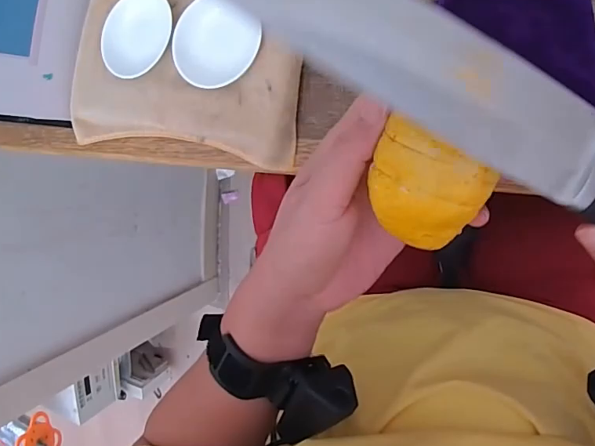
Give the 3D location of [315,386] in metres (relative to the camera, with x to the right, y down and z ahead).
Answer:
(0.007, 0.093, 0.265)

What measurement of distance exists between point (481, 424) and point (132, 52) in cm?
42.6

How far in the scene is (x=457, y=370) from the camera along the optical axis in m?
0.328

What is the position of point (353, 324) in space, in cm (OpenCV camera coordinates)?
(4.5, 8.6, 40.2)

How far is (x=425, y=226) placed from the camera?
19.6 centimetres

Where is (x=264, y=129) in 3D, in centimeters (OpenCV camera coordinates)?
(-2.9, -7.7, 39.8)

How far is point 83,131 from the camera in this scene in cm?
46.9

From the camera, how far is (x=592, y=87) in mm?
322

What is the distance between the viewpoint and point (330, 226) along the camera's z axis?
22.4cm

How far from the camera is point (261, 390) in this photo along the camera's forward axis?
290 mm

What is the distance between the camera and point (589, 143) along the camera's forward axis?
183mm

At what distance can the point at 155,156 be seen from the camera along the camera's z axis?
462 mm

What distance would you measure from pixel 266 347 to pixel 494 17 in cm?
29.5

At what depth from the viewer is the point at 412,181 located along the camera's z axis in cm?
18.9
